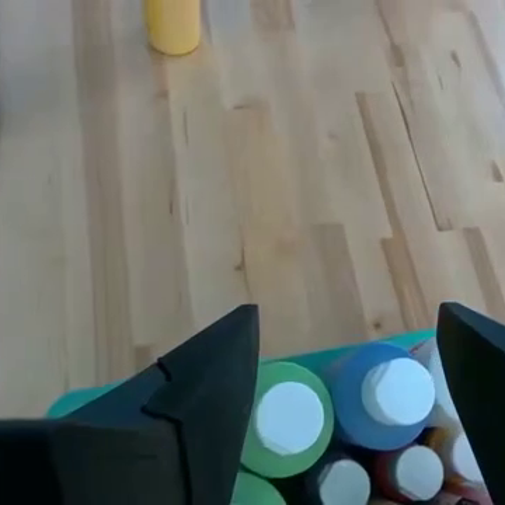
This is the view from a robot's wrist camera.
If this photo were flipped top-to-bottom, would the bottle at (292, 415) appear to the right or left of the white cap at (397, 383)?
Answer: Left
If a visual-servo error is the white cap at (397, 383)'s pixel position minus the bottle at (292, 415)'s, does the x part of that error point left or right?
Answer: Right
